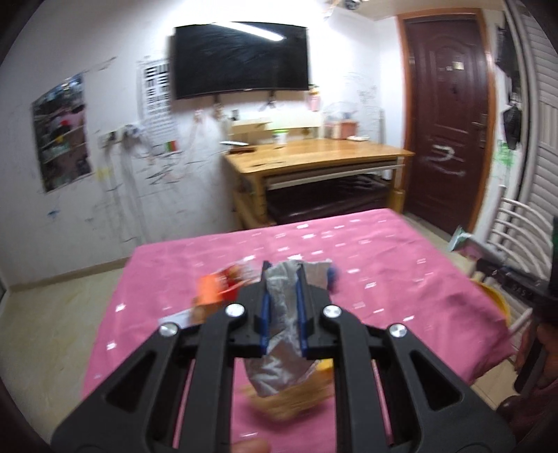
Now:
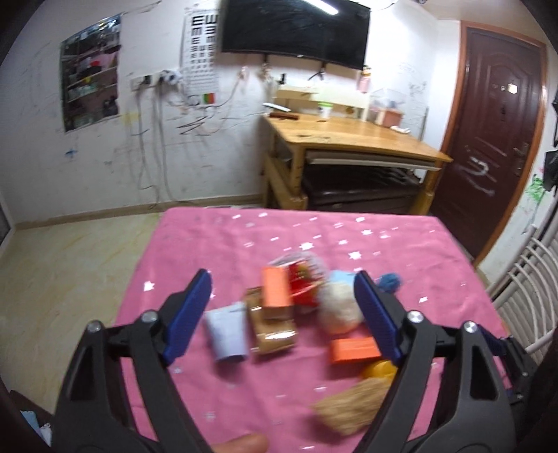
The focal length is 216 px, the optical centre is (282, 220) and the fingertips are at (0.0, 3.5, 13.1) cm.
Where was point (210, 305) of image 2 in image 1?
[165, 314]
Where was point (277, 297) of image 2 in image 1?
[208, 296]
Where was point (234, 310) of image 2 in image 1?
[180, 314]
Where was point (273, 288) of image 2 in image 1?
[206, 290]
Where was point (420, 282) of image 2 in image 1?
[367, 270]
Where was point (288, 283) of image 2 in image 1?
[218, 285]
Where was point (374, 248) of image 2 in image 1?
[316, 248]
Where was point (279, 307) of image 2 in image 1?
[210, 304]
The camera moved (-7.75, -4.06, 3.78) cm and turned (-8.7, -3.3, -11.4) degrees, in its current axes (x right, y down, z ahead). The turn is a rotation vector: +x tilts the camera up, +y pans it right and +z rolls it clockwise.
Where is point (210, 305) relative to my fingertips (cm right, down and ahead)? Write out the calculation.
Match in image 1: (165, 314)
Lens distortion: too large to triangulate
Depth by eye ~ 22.9 cm
Right of the camera ~ -8.4 cm
Down from the camera ~ 10.0 cm
From the fingertips = (right, down, depth) - fingertips = (-8.4, 10.0, 22.9) - (0.0, 3.5, 13.1) = (-8.4, 6.5, 9.8) cm
Would the fingertips close on that exact spot? no
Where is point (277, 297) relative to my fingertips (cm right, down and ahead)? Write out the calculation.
Match in image 1: (208, 296)
Lens distortion: too large to triangulate
Depth by eye ~ 20.4 cm
Right of the camera ~ -0.5 cm
Down from the camera ~ 7.6 cm
From the fingertips = (right, down, depth) - fingertips = (-0.5, 7.6, 20.4) - (0.0, 3.5, 13.1) = (-0.5, 4.1, 7.3) cm
Would the fingertips close on that exact spot? no
